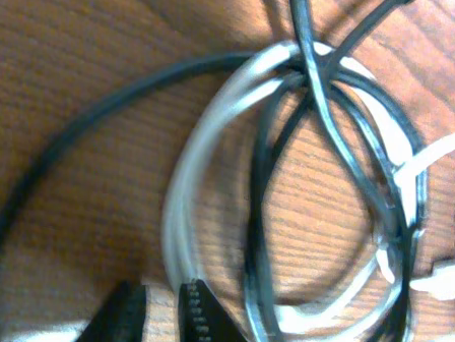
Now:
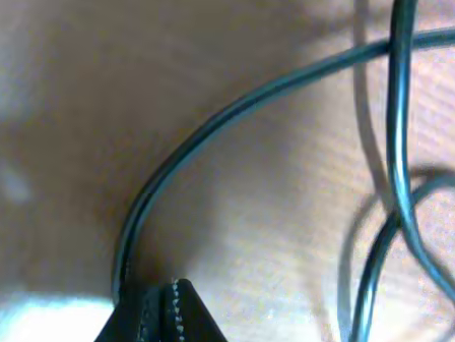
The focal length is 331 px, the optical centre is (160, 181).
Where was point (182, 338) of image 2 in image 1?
on the gripper
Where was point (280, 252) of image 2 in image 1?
hidden
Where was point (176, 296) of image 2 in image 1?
on the gripper
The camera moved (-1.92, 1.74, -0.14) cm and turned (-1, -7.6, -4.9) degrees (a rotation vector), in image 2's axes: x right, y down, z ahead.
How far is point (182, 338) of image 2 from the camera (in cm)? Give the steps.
Same point in image 1: it moves with the camera, so can't triangulate
Depth ~ 6.8 cm
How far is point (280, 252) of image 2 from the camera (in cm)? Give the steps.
Same point in image 1: hidden, so can't triangulate
Depth ~ 10.7 cm
